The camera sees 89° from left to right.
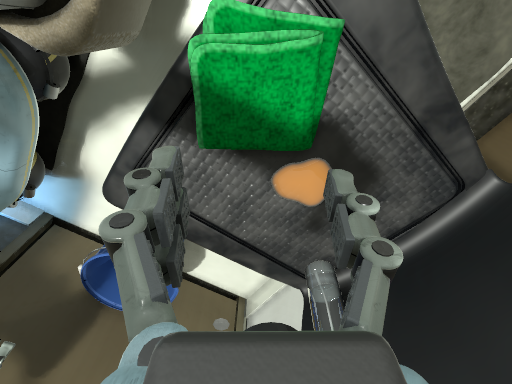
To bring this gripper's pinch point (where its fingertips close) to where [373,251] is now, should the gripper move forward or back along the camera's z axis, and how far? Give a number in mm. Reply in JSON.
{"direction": "back", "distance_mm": 51}

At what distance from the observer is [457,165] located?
1.116 feet

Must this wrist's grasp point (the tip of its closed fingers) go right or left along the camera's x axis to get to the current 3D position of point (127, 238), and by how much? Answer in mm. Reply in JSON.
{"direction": "left", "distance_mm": 40}

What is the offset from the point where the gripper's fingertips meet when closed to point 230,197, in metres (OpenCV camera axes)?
(-0.037, 0.011, 0.233)

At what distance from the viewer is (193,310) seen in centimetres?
104.2

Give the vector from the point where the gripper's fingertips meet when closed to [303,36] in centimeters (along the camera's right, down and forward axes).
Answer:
(4.7, -15.0, 10.9)

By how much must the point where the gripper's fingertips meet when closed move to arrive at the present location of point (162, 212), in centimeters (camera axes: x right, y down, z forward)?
(-3.3, 1.0, -5.3)

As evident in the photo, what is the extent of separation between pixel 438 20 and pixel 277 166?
600 millimetres

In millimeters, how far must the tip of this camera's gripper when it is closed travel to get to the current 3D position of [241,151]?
200

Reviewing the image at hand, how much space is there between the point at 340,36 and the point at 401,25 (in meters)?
0.06

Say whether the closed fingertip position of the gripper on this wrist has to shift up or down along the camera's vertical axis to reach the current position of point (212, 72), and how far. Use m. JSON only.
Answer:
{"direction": "up", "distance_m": 0.124}

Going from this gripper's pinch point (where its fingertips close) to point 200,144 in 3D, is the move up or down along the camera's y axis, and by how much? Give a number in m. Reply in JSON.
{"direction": "up", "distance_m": 0.055}

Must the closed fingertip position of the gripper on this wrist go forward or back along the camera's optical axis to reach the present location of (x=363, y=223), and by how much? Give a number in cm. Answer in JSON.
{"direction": "back", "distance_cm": 3.6}

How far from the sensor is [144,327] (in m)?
0.06

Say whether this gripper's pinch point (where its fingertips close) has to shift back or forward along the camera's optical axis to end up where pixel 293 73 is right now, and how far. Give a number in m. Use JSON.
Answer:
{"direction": "forward", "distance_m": 0.122}

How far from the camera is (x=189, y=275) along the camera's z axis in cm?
114.5

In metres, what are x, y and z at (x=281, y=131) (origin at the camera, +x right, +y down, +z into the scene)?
(0.030, -0.071, 0.305)

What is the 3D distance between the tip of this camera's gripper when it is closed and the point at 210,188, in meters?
0.23

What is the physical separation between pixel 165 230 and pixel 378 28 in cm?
28.8

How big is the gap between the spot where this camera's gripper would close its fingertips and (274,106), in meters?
0.18
